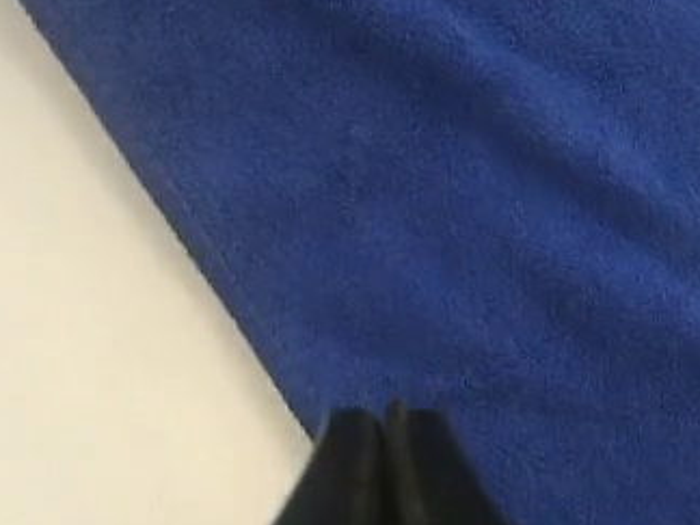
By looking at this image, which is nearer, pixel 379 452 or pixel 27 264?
pixel 379 452

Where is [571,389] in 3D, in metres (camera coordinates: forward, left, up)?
(0.253, -0.052, -0.030)

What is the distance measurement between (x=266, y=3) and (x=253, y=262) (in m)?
0.058

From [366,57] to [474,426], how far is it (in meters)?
0.089

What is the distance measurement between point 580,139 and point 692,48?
39mm

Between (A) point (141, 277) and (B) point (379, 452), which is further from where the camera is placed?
(A) point (141, 277)

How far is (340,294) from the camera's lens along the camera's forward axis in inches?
9.65

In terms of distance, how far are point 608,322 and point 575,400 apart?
2.0 cm

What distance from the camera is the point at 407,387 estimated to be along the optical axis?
0.811 ft

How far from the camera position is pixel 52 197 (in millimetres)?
231

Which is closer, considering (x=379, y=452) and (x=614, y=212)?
(x=379, y=452)

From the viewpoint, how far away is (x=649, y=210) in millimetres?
255

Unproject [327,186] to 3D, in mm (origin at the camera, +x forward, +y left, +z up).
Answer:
(242, 5, 17)

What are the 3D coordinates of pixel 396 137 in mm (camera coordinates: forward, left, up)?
(245, -11, 29)

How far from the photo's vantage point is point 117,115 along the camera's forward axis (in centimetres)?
23.1

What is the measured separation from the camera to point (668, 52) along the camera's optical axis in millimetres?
258

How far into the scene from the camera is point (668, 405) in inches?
10.18

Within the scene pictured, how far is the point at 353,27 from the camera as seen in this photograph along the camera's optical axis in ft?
0.789

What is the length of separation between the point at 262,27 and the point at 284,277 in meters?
0.057

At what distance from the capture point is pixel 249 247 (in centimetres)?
24.0

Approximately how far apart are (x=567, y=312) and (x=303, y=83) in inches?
3.24
